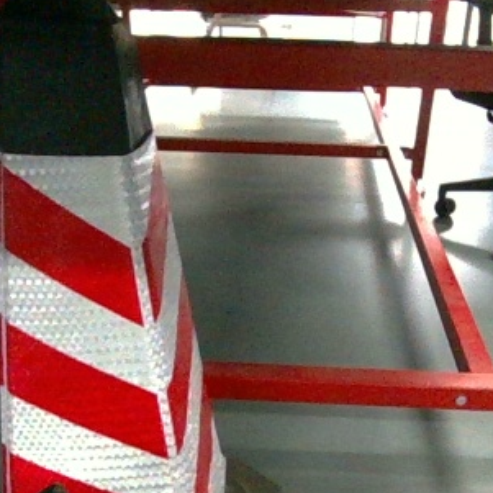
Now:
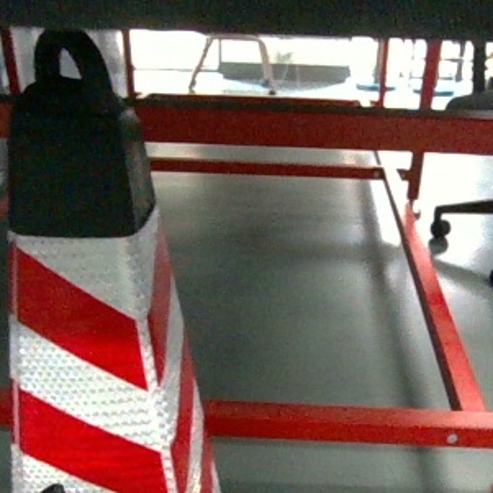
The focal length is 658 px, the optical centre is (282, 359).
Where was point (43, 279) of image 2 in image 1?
[32, 202]
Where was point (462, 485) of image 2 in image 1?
[471, 452]
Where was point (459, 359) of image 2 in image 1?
[467, 323]
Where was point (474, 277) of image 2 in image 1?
[480, 253]
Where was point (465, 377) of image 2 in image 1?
[474, 340]
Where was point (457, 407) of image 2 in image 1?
[466, 368]
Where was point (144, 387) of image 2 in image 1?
[140, 322]
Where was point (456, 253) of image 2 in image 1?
[460, 231]
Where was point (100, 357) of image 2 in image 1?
[92, 289]
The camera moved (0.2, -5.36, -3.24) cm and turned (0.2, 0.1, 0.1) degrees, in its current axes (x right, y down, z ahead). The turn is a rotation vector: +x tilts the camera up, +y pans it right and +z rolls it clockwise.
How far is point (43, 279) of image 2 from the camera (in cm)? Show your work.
Same point in image 1: (32, 202)
Lens distortion: small
Without the rotation = (32, 202) rotated by (-0.2, -0.1, -0.1) degrees = (31, 205)
Parallax in y = 205 - 279 = -74 px
Pixels from centre = 205 - 359 = -154 px
Depth = (focal length · move down - pixels from centre · move ahead) / parallax = (658 · (-5.36) - (-154) · (-3.24)) / (-74) = (-3526.88 - 498.96) / (-74) = -4025.84 / (-74) = 54.4 cm
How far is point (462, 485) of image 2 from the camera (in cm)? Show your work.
Same point in image 1: (471, 452)
Lens distortion: small
Without the rotation = (471, 452) rotated by (-0.2, -0.1, -0.1) degrees = (470, 454)
Parallax in y = 454 - 485 = -31 px
Pixels from centre = 454 - 359 = 95 px
Depth = (focal length · move down - pixels from centre · move ahead) / parallax = (658 · (-5.36) - 95 · (-3.24)) / (-31) = (-3526.88 - (-307.8)) / (-31) = -3219.08 / (-31) = 103.8 cm
